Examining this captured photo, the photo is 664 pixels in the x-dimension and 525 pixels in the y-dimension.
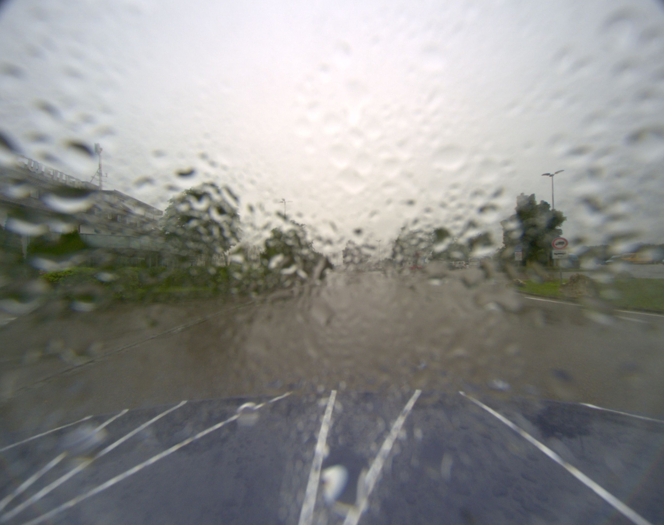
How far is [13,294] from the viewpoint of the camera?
11729 mm

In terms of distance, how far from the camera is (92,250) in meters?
19.6

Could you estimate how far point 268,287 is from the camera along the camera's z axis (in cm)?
1496

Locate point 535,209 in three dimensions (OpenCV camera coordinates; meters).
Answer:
(19.80, -5.13, 24.22)

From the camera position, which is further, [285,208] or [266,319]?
[285,208]

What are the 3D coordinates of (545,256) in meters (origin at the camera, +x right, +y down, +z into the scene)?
(23.46, -0.62, 27.25)

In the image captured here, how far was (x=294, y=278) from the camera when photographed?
20.4m

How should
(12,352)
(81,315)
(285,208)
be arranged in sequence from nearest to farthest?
1. (12,352)
2. (81,315)
3. (285,208)

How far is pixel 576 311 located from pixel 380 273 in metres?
28.5

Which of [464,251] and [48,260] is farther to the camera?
[464,251]

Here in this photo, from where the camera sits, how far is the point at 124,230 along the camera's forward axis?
31.9 metres

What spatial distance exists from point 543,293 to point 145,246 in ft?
88.6

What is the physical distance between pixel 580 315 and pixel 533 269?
18.7m

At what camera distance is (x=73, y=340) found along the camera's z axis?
5.96 m

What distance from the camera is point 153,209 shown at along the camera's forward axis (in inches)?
2744

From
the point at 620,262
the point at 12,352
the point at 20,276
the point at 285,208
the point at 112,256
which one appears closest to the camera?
the point at 12,352

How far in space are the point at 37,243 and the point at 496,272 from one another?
35.8 m

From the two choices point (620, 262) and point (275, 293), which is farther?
point (620, 262)

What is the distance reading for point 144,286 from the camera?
47.8 ft

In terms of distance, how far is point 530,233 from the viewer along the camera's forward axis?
78.3 ft

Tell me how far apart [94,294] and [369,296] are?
428 inches

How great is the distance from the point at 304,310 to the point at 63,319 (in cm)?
820

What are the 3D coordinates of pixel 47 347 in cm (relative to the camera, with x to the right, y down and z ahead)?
(-620, 186, 548)
